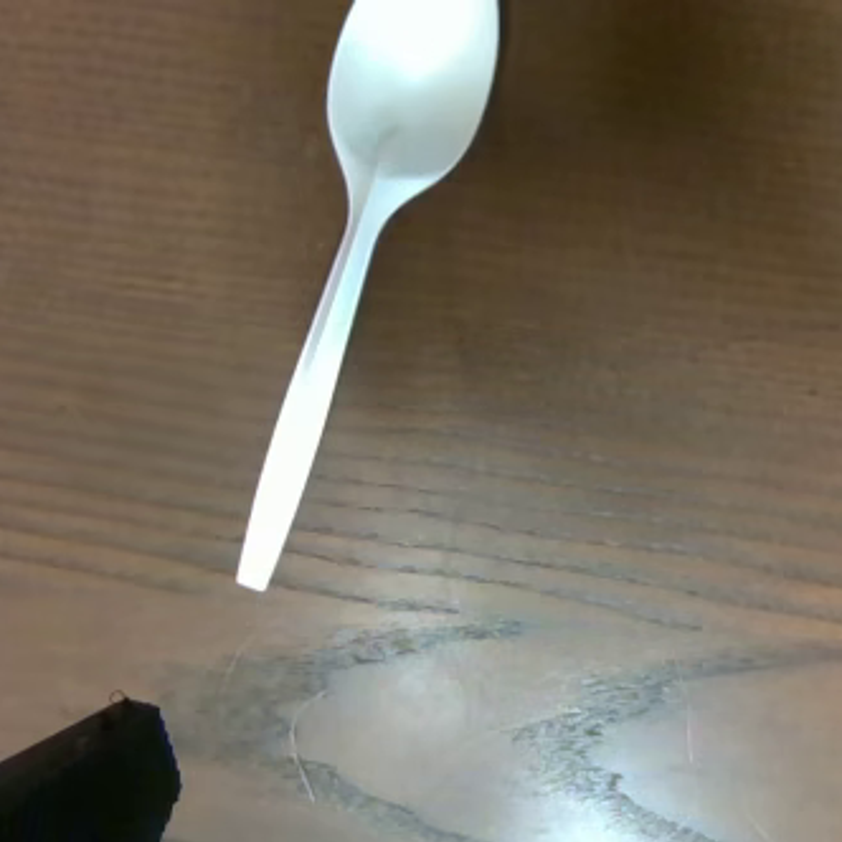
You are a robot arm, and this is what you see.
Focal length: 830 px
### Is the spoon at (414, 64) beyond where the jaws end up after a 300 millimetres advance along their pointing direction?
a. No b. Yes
a. No

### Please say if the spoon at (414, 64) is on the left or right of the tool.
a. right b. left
b. left

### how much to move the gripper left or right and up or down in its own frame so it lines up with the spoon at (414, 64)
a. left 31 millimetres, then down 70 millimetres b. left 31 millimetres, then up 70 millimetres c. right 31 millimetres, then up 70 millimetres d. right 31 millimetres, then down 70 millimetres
b. left 31 millimetres, then up 70 millimetres

